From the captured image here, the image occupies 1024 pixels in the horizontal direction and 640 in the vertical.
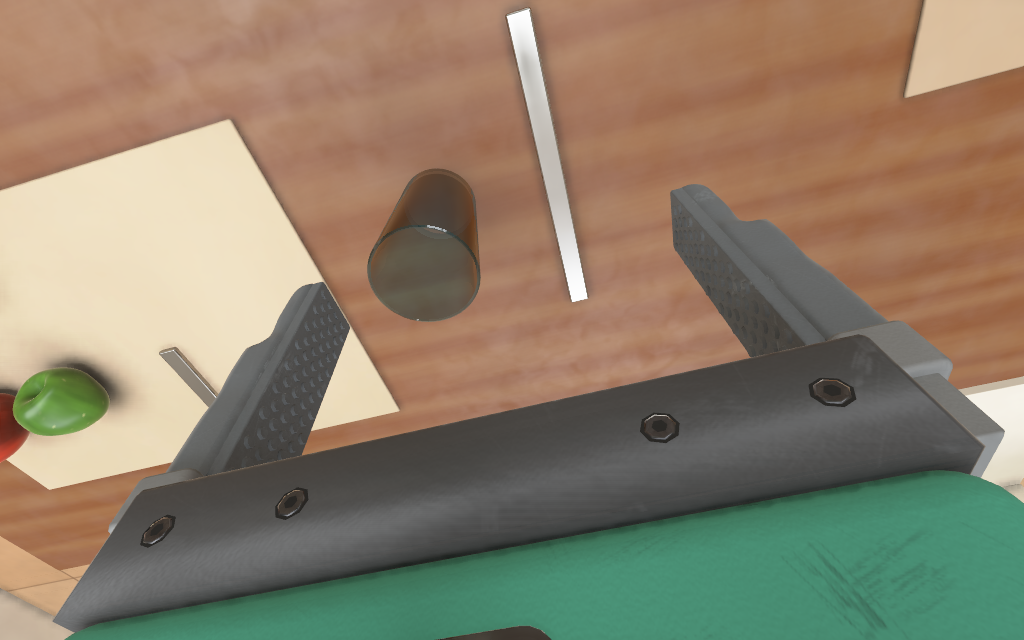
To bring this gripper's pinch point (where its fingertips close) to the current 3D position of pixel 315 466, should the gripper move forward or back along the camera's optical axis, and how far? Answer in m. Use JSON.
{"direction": "back", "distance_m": 0.083}

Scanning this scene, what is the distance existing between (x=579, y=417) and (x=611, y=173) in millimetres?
354

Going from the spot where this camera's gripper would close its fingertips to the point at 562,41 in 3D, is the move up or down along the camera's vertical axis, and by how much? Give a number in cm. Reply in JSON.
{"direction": "up", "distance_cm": 17.6}

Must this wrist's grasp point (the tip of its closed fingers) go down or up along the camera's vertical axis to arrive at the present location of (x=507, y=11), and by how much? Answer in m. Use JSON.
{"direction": "up", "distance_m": 0.189}

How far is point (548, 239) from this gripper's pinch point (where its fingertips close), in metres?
0.27

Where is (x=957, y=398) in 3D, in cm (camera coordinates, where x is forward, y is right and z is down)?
(6.6, 6.3, 1.1)

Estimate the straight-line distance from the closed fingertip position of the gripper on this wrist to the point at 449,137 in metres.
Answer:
0.25

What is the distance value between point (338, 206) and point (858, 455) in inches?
15.72

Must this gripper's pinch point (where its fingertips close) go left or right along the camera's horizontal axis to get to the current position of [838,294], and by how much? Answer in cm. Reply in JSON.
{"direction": "right", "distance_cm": 6.5}

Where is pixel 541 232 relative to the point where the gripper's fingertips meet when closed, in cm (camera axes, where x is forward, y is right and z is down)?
(26.0, 3.0, -5.8)

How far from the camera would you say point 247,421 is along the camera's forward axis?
0.10 metres

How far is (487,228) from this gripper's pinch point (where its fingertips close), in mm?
263

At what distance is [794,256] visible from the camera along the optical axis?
99mm

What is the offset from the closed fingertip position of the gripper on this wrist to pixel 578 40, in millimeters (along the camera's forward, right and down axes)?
(176, 51, -177)

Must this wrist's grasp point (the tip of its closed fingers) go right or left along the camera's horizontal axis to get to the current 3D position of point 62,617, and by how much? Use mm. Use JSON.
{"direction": "left", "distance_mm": 52}

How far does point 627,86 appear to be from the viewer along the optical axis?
346 mm

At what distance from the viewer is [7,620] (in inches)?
82.92

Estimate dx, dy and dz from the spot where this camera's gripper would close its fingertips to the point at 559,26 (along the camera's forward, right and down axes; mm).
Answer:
(171, 37, -183)

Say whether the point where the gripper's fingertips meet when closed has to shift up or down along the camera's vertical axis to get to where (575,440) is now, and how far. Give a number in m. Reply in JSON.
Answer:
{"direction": "down", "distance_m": 0.034}

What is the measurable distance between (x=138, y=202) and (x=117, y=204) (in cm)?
1.7
